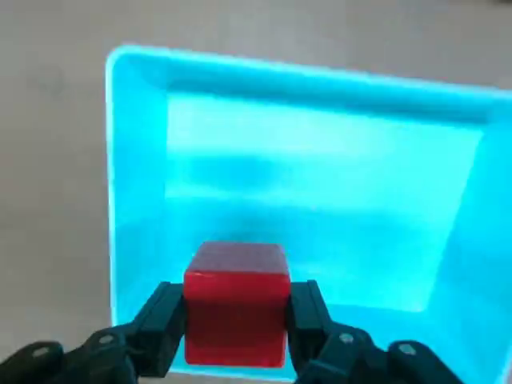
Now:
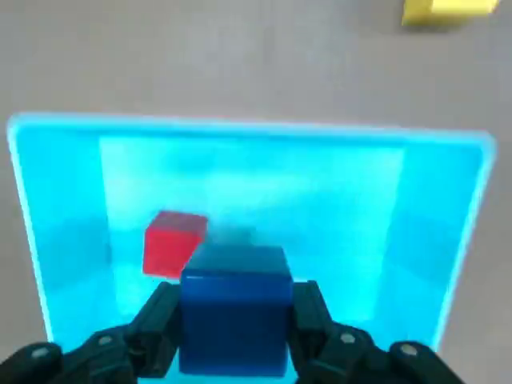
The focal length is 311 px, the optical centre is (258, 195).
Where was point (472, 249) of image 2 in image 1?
out of view
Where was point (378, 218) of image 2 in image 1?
[443, 204]
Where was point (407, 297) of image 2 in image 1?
[477, 286]
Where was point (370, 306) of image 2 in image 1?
[424, 298]
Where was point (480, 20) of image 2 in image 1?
out of view
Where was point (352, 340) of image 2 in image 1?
on the gripper
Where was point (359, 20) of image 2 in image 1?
out of view
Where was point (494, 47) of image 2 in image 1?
out of view
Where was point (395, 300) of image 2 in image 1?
[459, 290]
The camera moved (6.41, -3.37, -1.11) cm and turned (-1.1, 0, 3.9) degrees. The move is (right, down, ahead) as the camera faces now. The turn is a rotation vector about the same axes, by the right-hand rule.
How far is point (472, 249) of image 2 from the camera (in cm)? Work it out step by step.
Match in image 1: out of view, so can't triangulate
Estimated depth ≈ 34.5 cm
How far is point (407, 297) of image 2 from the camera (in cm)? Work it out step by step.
Match in image 1: (477, 286)
Lens distortion: small
With the camera's turn undone = (477, 286) rotated by (1.1, 0, -3.9) degrees = (481, 265)
Parallax in x = 481 - 407 = 74 px
Pixels from centre = 481 - 258 = 223 px
Depth = (focal length * move right - pixels from centre * move ahead) / parallax = (311 * 6.41 - 223 * (-1.11)) / 74 = (1993.51 - (-247.53)) / 74 = 2241.04 / 74 = 30.3 cm
